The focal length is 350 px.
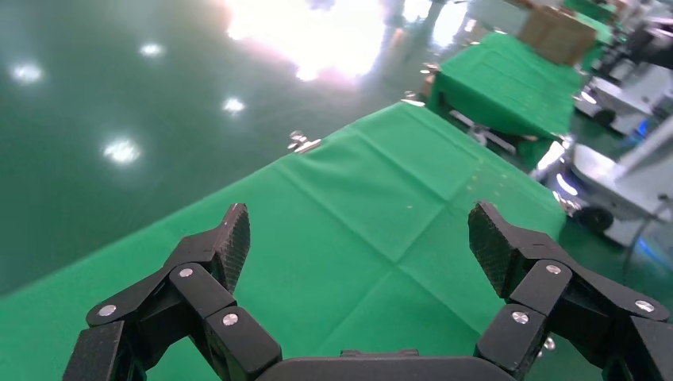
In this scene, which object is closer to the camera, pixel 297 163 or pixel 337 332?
pixel 337 332

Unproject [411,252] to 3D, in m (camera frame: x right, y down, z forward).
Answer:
(0.153, 0.118, 0.714)

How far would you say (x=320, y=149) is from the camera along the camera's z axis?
82.8 cm

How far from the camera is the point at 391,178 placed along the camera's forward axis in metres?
0.848

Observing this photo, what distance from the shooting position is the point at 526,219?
3.046ft

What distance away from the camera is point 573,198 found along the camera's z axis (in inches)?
88.24

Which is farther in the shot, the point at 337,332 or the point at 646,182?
the point at 646,182

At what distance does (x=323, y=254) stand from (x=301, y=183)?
17.4 cm

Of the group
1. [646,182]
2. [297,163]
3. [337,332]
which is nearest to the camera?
[337,332]

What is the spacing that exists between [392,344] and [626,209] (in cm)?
229.4

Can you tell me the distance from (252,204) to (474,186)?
0.612m

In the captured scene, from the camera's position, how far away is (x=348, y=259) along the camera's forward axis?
2.133ft

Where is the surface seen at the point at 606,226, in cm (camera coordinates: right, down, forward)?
(174.4, 20.7, 221.5)

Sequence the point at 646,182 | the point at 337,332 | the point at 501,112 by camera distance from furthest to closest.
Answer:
the point at 646,182
the point at 501,112
the point at 337,332

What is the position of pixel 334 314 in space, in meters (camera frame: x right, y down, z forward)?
(-0.005, 0.197, 0.567)

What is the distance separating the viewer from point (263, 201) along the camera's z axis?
2.205ft

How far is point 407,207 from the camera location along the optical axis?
799mm

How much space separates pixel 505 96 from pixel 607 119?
3.750 m

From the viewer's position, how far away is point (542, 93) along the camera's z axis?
176.6cm

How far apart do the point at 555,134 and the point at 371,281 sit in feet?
4.201

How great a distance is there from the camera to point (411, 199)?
82.1 centimetres

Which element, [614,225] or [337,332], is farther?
[614,225]

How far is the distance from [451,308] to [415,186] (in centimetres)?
31.6
